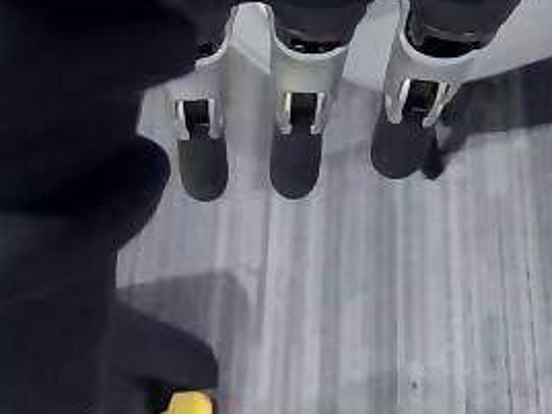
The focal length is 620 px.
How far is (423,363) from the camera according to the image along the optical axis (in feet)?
2.37

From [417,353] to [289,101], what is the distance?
61.9 cm

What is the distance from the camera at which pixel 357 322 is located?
80.2 centimetres

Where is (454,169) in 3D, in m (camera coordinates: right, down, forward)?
(0.222, -0.045, 0.825)

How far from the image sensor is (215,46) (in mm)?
117

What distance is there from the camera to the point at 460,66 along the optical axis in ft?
0.49

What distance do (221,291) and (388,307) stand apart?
296 mm

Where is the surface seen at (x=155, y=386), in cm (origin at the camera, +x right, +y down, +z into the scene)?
(-16.4, 24.0, 81.1)

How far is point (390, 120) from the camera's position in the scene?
167 millimetres

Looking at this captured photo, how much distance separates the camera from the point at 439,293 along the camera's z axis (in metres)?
0.76

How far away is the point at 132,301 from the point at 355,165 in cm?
46.6

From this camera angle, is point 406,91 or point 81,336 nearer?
point 81,336

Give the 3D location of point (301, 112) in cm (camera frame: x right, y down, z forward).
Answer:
(0.6, -2.5, 17.5)

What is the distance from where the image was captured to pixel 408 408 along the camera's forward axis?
27.84 inches

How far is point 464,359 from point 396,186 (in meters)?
0.26

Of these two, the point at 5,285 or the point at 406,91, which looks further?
the point at 406,91

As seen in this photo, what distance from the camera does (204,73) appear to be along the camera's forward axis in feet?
0.44

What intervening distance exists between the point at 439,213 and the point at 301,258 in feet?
0.67

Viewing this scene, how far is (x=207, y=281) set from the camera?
1.01m

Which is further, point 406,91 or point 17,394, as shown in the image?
point 406,91
